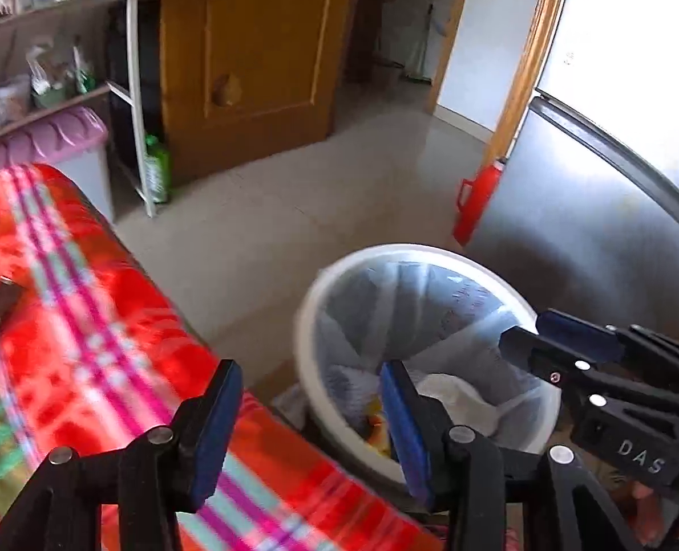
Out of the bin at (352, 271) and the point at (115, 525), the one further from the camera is the bin at (352, 271).
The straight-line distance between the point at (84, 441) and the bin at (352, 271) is 258 millimetres.
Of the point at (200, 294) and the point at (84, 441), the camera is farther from the point at (200, 294).
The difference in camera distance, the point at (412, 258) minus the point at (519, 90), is -529 millimetres.
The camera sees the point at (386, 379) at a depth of 110 millimetres.
